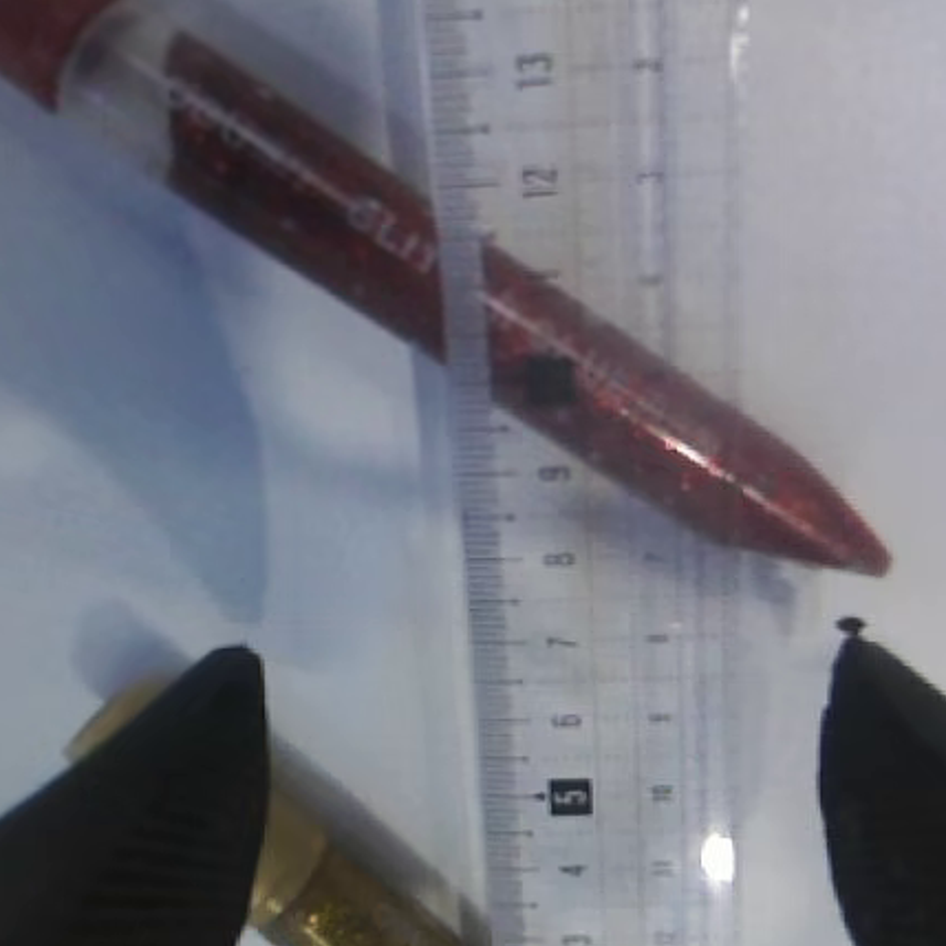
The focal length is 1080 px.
### From the camera's view, to reach the red glitter glue pen seen at [109, 65], which way must the ruler seen at [578, 58] travel horizontally?
A. left
B. right
A.

### Is moving the gripper left a move away from the gold glue pen seen at [358, 936]?
A. No
B. Yes
A.

### To get the ruler seen at [578, 58] onto the gold glue pen seen at [358, 936], is the required image direction down or up?
A. up
B. down
B.

### Which vertical direction, in this photo, should the gripper move to close the distance between itself and the red glitter glue pen seen at [109, 65]?
A. down
B. up
B.

